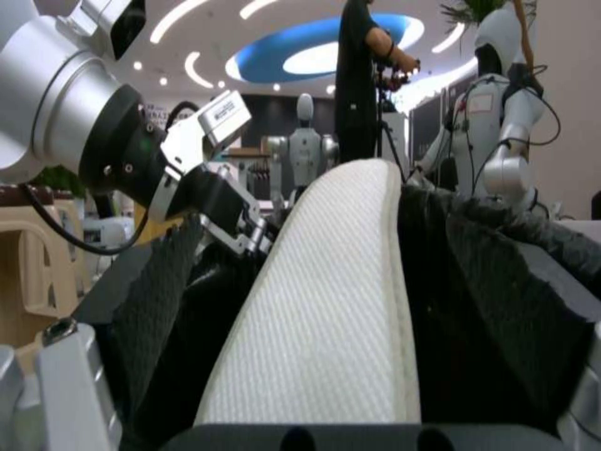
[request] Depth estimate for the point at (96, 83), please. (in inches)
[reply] approx. 8.7 in
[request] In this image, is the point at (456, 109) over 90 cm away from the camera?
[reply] yes
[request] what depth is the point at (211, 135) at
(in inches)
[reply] approx. 10.3 in
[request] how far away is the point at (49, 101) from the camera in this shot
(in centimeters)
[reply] approx. 20.5 cm
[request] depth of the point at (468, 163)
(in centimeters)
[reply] approx. 131.5 cm
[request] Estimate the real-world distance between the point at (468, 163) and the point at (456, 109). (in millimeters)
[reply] approx. 210 mm
